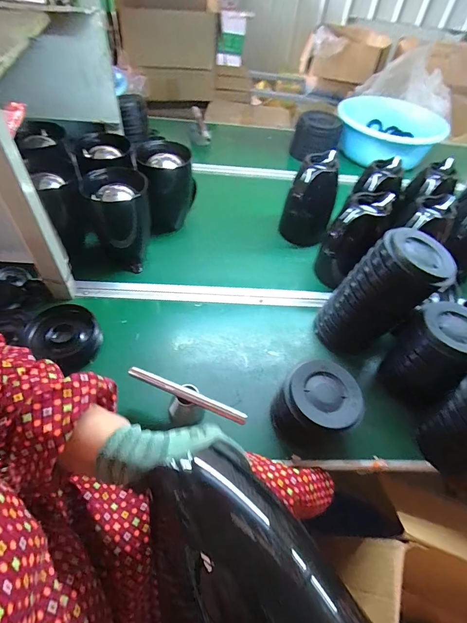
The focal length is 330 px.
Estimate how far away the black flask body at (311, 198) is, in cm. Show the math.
Opposite edges: (330, 150), (298, 247)
True span: about 25.7 cm
Span in the image = sqrt((330 - 298)^2 + (247 - 150)^2) = 102 px
Distance from the camera = focal length * true span / span in the image = 330 * 25.7 / 102 = 83.1 cm
